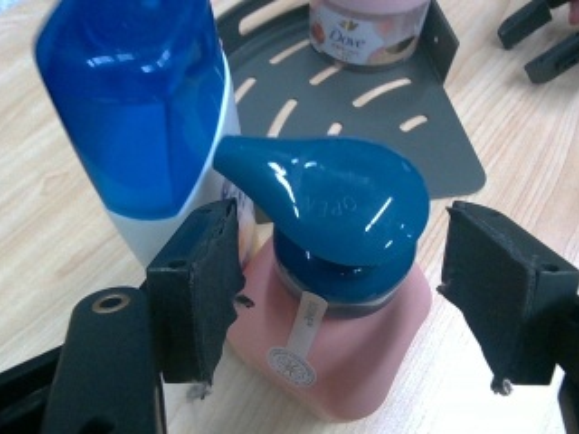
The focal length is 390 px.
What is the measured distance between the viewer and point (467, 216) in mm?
93

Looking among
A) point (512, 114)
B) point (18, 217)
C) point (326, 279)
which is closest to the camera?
point (326, 279)

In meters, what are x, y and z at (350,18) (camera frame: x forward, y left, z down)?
(0.277, -0.043, -0.141)

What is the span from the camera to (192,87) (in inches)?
3.51

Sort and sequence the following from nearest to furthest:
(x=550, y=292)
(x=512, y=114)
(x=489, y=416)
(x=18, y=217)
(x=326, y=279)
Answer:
1. (x=550, y=292)
2. (x=326, y=279)
3. (x=489, y=416)
4. (x=18, y=217)
5. (x=512, y=114)

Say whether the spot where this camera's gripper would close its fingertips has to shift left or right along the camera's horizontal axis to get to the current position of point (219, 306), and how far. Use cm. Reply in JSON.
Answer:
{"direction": "left", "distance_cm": 3.0}

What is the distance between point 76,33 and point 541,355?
115 mm

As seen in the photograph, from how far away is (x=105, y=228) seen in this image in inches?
9.73

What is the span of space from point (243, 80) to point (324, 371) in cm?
24.9

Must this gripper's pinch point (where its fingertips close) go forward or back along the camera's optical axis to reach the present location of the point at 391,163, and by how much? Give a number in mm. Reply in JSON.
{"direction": "back", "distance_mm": 23}

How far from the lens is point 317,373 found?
4.91 inches

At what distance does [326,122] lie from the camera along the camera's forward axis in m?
0.289

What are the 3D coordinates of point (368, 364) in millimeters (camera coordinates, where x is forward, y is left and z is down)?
(126, -26, 48)

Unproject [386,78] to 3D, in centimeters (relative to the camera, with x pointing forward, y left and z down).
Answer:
(31.1, -7.8, -11.1)

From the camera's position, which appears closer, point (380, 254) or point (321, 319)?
point (380, 254)

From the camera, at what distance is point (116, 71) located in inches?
3.11

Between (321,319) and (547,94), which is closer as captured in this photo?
(321,319)

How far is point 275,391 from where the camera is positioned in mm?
197

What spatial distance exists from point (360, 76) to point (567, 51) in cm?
14.9

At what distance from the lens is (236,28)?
12.13 inches

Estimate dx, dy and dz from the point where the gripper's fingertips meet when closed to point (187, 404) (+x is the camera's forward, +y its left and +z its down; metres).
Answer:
(0.084, 0.065, 0.085)

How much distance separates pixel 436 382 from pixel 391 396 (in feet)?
0.083

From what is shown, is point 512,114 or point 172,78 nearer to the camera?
point 172,78

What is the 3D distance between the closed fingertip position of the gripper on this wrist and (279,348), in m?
0.039

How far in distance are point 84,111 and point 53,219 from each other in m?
0.200

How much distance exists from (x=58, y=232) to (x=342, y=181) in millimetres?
223

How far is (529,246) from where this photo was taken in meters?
0.078
